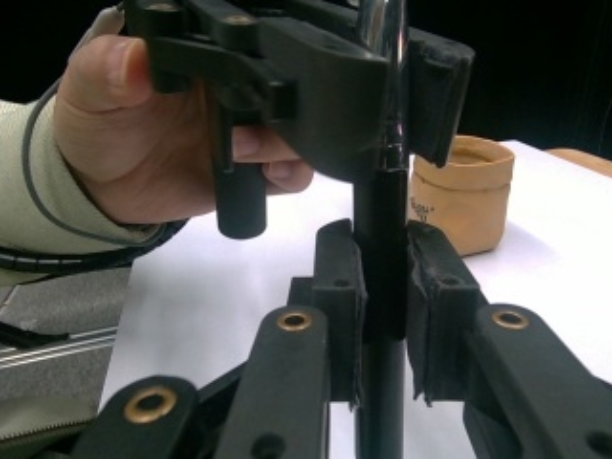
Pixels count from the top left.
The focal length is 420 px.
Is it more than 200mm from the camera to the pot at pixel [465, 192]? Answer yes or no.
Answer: yes
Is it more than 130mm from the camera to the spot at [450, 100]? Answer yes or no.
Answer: no
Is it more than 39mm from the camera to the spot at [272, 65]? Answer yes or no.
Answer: yes
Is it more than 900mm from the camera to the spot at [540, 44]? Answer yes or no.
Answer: yes
